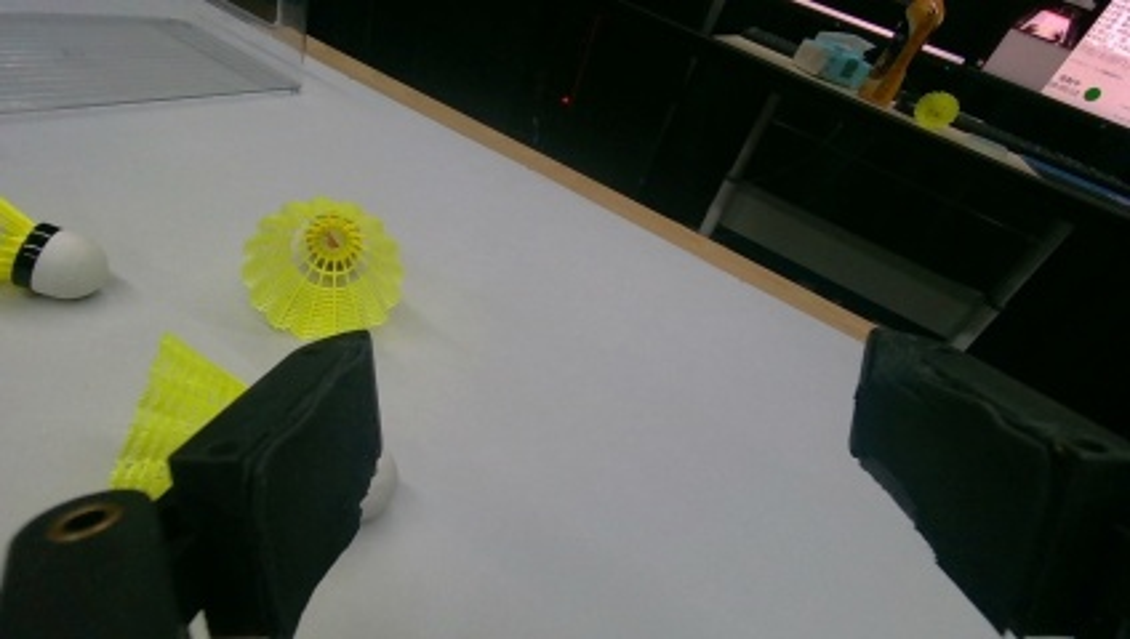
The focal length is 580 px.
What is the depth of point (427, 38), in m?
1.706
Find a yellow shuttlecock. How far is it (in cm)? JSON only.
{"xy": [323, 272], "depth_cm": 28.4}
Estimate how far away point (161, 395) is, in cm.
14.4
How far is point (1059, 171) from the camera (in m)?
1.143
